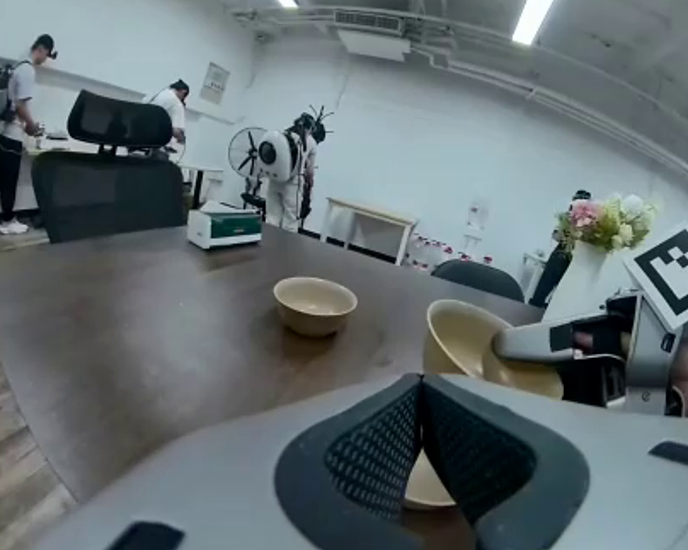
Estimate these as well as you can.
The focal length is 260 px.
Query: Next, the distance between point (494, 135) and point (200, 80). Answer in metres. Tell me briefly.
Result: Approximately 3.94 m.
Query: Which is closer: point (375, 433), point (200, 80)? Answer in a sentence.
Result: It's point (375, 433).
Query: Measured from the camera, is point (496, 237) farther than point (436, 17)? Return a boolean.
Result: true
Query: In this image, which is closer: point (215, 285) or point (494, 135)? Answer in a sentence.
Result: It looks like point (215, 285) is nearer.
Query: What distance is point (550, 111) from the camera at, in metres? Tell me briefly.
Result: Estimated at 2.20 m.
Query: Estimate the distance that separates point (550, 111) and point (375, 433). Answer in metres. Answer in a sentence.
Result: It comes to 3.96 m.
